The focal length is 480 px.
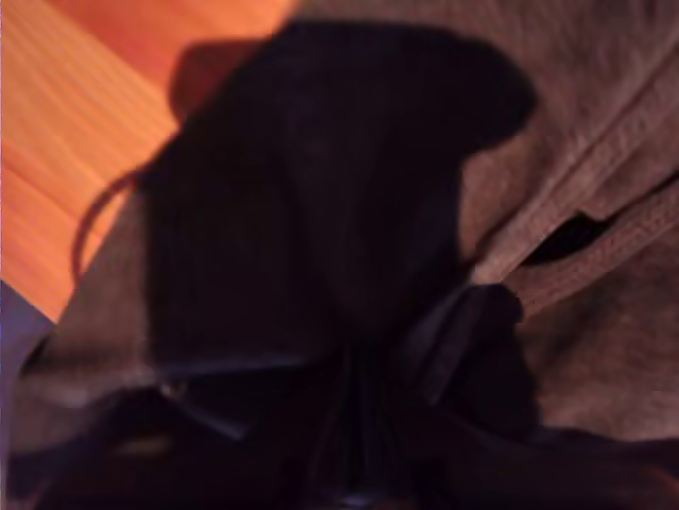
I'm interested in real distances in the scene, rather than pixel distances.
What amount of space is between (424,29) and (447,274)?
6.2 cm

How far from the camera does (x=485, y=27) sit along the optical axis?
4.59 inches

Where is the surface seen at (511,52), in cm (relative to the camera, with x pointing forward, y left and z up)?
(11.5, -3.9, 4.8)

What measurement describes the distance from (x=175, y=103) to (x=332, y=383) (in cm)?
10.0

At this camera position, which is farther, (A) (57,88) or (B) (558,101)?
(A) (57,88)

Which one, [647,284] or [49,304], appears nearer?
[647,284]

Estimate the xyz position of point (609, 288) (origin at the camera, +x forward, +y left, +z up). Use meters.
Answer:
(0.122, -0.066, -0.008)

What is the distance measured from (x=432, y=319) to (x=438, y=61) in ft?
0.214

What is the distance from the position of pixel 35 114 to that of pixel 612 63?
16.9cm

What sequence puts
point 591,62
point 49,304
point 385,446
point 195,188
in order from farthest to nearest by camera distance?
point 49,304, point 195,188, point 591,62, point 385,446

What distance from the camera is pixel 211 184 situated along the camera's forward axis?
13.4 cm

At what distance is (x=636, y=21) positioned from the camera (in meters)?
0.110

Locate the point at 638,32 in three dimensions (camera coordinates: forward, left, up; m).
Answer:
(0.108, -0.065, 0.050)

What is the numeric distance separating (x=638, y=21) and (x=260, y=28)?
0.321 feet

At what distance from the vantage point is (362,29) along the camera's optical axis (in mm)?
125

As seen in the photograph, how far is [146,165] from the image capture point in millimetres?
154

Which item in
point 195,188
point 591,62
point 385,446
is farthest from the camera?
point 195,188

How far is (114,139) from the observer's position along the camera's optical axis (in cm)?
15.5

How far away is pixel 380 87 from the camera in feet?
0.412

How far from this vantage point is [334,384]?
10.4 cm

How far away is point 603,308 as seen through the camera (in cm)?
12.2

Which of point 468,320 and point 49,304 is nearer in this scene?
point 468,320

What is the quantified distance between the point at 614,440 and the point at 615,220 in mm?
57
